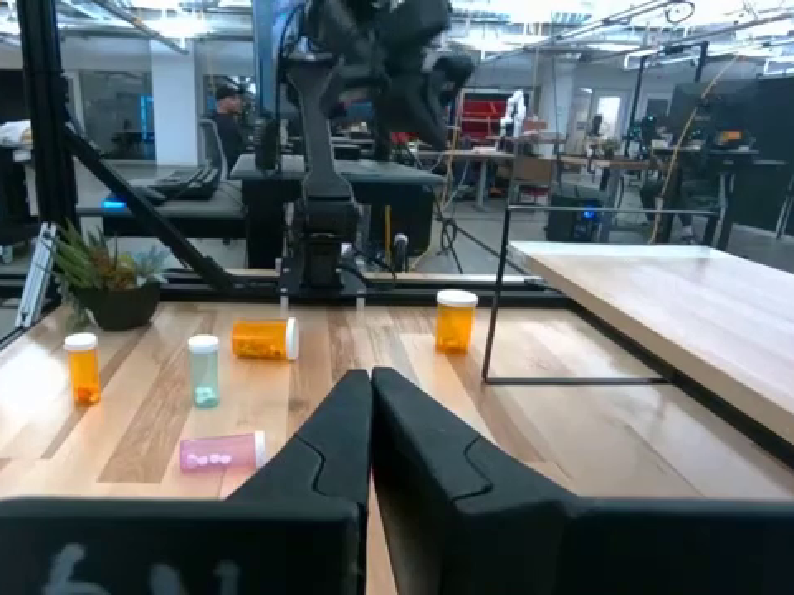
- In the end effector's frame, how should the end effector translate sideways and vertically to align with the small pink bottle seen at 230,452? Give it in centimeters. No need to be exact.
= 8 left, 21 down
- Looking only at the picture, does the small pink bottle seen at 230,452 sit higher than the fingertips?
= no
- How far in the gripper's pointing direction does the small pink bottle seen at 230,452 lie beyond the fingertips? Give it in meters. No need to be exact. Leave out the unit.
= 0.26
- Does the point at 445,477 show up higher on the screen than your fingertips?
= no
